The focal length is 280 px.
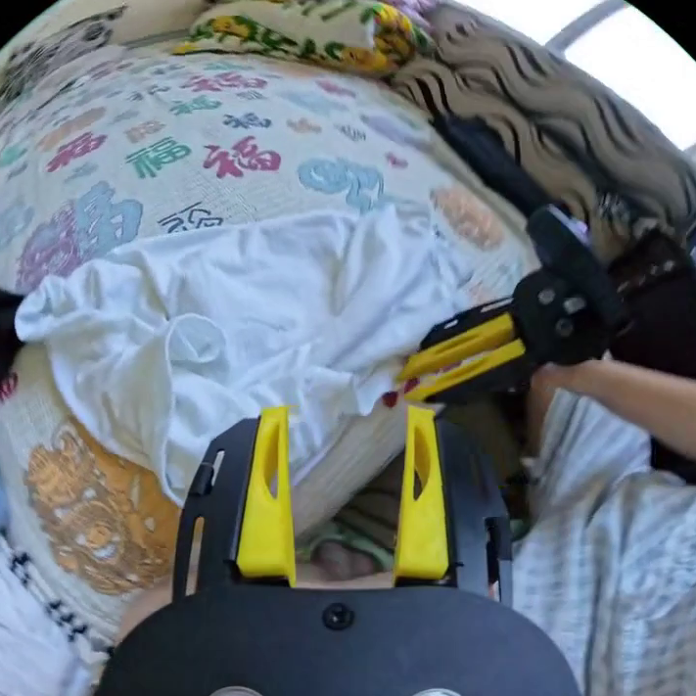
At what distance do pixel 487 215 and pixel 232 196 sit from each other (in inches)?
20.80

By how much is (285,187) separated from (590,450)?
570mm

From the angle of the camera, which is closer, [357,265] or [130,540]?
[130,540]

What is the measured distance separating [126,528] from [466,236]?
0.638 metres

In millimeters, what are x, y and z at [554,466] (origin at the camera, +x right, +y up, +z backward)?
(312, -161, -317)

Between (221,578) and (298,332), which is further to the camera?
(298,332)

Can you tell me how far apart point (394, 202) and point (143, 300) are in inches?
15.58

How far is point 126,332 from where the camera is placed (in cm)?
21.0

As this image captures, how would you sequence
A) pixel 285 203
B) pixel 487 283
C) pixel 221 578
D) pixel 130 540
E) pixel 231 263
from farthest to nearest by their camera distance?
pixel 487 283, pixel 285 203, pixel 231 263, pixel 130 540, pixel 221 578

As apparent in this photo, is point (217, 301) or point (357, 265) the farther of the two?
point (357, 265)

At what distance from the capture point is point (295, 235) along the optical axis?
0.334 metres

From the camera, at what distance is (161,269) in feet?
0.818

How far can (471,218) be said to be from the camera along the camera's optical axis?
0.518 m

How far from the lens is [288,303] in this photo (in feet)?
0.953

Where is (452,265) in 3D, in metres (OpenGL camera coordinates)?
(0.159, 0.131, -0.405)

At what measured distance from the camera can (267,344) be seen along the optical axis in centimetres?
26.3

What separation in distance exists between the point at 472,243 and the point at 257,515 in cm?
54.3

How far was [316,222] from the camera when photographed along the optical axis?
1.161 feet

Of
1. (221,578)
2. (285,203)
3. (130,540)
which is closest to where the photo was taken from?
(221,578)

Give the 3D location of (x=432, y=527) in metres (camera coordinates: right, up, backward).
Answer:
(0.023, -0.047, -0.062)

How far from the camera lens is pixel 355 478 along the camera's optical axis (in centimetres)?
25.8

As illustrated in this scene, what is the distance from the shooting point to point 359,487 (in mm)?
262

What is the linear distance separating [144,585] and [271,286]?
12.85 inches
